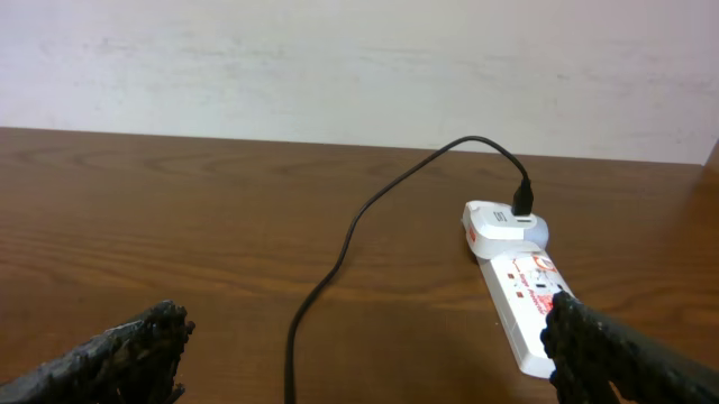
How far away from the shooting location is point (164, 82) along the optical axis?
580 mm

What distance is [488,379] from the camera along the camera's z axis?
0.261 metres

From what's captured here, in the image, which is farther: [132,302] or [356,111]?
[356,111]

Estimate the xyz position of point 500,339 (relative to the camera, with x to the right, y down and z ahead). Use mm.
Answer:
(116, 112, 291)

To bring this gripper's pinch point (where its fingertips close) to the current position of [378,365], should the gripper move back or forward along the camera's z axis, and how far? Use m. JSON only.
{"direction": "forward", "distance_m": 0.173}

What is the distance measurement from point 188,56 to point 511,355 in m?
0.582

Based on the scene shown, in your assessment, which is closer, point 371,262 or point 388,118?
point 371,262

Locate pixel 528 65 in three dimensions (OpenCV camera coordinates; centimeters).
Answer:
(26.3, -20.6, 55.3)

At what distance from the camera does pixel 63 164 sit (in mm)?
522

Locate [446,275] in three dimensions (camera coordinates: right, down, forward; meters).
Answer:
(0.088, 0.073, 0.354)

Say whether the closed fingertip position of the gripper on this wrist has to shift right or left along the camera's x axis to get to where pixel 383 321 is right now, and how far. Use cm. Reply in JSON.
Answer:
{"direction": "right", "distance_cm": 2.3}

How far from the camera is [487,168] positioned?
0.562m

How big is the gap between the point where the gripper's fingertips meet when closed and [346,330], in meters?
0.211

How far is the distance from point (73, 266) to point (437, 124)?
1.693 ft

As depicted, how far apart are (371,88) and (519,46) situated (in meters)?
0.229

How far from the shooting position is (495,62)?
0.551 metres

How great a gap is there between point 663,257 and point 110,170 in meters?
0.701

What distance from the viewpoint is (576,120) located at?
23.37 inches

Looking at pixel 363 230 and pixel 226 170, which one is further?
pixel 226 170

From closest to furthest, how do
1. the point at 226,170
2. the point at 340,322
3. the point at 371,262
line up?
the point at 340,322 → the point at 371,262 → the point at 226,170

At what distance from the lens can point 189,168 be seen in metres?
0.526

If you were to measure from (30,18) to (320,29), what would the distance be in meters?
0.433

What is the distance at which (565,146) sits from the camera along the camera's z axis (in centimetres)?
61.7

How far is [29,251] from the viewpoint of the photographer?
35.9 centimetres

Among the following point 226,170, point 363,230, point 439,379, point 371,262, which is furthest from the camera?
point 226,170

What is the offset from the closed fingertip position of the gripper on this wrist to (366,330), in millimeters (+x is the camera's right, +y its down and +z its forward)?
(9, 71, 200)

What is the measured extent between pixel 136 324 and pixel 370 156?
52.0 centimetres
